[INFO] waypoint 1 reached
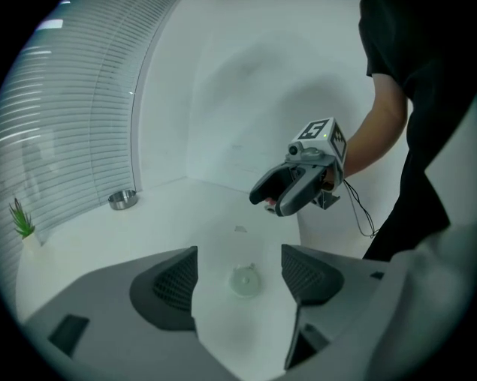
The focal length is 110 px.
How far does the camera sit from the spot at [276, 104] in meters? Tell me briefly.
Estimated at 0.398m.

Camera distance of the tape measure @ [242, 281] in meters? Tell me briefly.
0.164m from the camera.

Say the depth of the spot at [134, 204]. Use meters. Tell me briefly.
Somewhere near 0.316m.

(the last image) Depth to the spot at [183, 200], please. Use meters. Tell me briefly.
Estimated at 0.408m.

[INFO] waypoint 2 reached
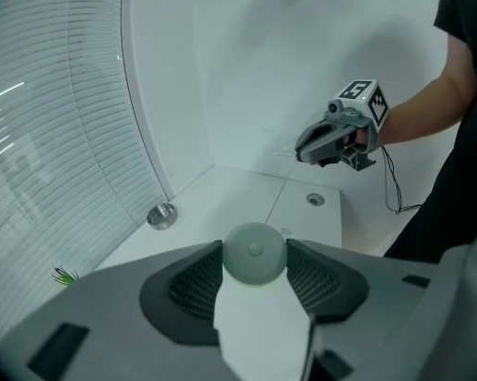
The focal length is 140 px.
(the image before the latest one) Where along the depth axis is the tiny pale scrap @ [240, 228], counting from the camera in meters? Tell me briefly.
The depth is 0.298m.

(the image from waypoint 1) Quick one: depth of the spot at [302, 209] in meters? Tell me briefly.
Maybe 0.478m.

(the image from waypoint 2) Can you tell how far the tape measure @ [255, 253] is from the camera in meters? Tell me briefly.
Close to 0.103m.

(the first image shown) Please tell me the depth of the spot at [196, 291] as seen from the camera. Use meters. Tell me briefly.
Close to 0.137m.

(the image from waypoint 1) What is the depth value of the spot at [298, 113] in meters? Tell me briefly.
The camera is 0.380m from the spot at [298, 113].

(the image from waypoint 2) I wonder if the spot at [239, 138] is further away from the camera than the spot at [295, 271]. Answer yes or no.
yes

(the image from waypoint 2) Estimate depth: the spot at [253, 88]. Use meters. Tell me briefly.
Looks like 0.446m.

